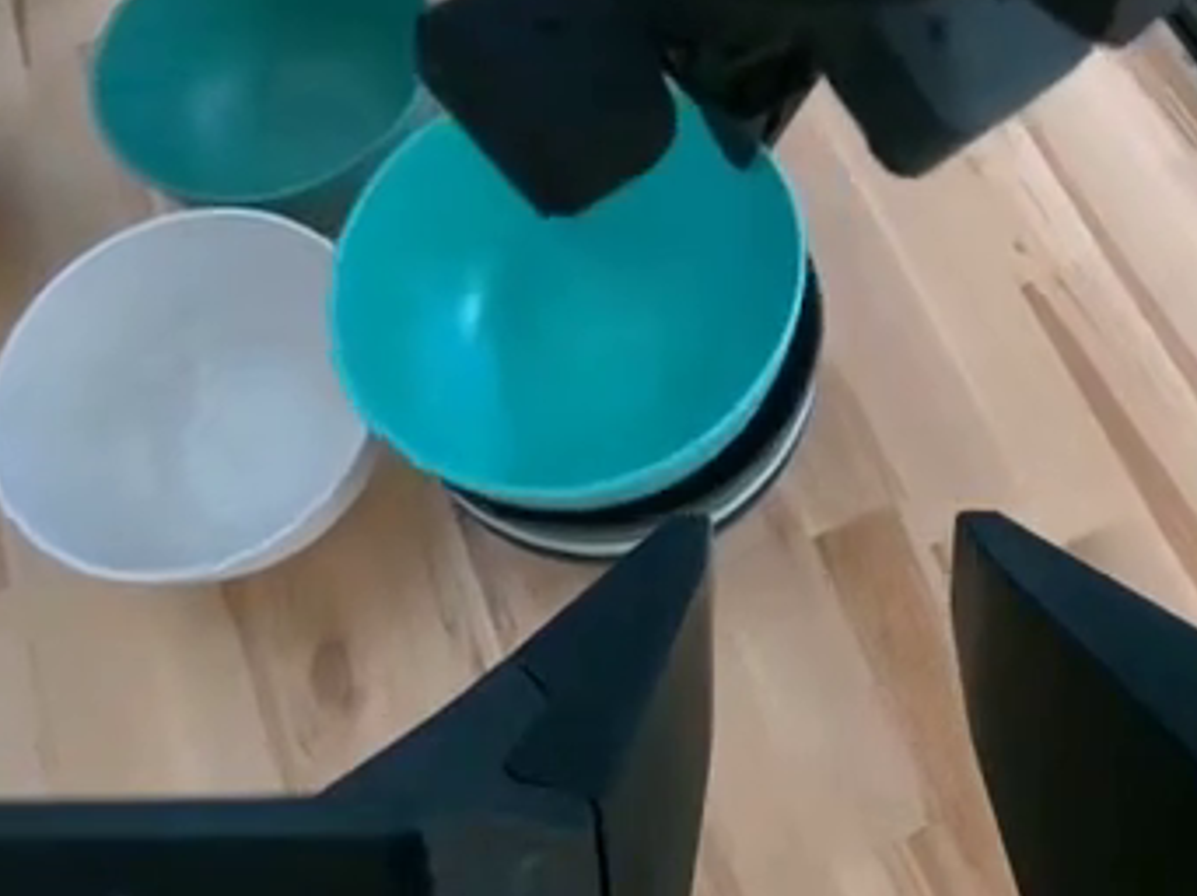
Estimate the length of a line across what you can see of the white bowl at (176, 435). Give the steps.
Physical size ≈ 14.3 cm
Edge pixels: (133, 229), (203, 579)
Size in pixels = √((203 - 133)² + (579 - 229)²) = 357 px
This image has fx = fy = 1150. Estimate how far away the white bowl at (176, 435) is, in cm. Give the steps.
Depth = focal length × physical size / size in pixels = 1150 × 14.3 / 357 = 46.1 cm
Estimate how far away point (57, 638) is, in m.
0.469
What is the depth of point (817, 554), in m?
0.475
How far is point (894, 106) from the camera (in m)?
0.267
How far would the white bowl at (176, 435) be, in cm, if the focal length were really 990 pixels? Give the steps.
Depth = focal length × physical size / size in pixels = 990 × 14.3 / 357 = 39.7 cm
